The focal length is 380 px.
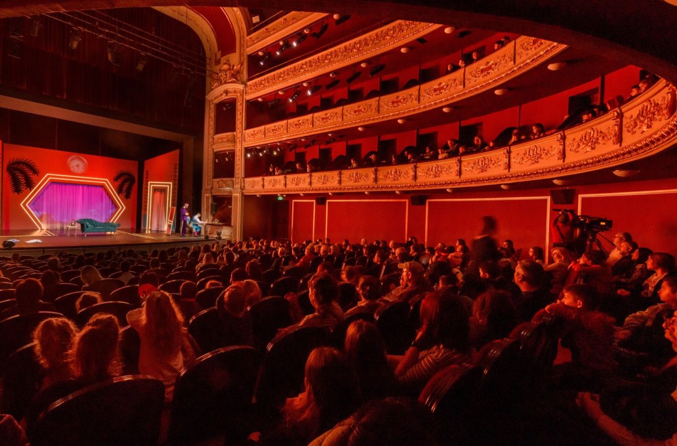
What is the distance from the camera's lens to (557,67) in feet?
26.9

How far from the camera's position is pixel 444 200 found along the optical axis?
13.4 metres

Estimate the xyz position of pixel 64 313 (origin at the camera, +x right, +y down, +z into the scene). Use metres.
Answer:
(-3.00, 0.98, 4.17)

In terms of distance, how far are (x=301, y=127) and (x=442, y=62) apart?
21.2 ft

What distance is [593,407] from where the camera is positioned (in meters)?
2.22

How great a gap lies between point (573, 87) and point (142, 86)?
1773 cm

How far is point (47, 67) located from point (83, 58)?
1527 mm

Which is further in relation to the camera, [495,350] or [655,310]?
[655,310]

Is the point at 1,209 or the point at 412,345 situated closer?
the point at 412,345

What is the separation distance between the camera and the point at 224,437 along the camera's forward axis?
83.1 inches

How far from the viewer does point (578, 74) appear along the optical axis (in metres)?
8.78

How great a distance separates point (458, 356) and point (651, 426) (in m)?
0.93

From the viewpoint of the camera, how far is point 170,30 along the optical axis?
19078mm

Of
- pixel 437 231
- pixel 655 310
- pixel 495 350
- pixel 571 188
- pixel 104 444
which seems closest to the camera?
pixel 104 444

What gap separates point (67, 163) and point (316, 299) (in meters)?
22.0

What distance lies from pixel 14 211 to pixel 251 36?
1401 centimetres

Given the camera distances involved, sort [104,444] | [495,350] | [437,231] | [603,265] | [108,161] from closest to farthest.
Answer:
[104,444] < [495,350] < [603,265] < [437,231] < [108,161]

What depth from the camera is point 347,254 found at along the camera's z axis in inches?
334

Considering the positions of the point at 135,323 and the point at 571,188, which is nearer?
the point at 135,323

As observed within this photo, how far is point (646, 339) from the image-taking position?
2943 mm

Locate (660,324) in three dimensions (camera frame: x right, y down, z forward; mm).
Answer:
(2542, 804, 3012)

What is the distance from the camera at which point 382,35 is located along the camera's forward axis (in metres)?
13.3

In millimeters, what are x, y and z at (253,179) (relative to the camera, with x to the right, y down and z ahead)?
(-4220, -2173, 18953)
